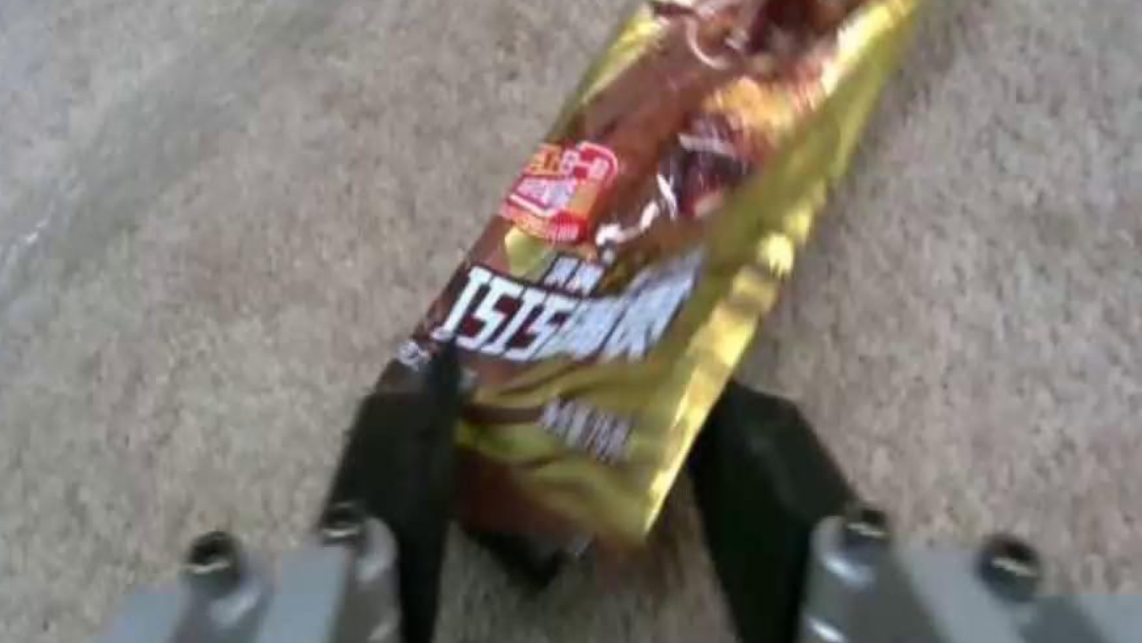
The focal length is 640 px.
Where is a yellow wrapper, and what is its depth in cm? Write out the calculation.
Position in the image: (657, 278)
Endpoints: (555, 128), (796, 262)
Apparent span = √((796 - 555)² + (262 - 128)²) = 276 px
True span ≈ 5.1 cm
Depth = focal length · true span / apparent span = 640 · 5.1 / 276 = 11.8 cm
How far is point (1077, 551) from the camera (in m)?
0.107
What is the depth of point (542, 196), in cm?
12.6
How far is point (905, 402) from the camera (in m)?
0.122
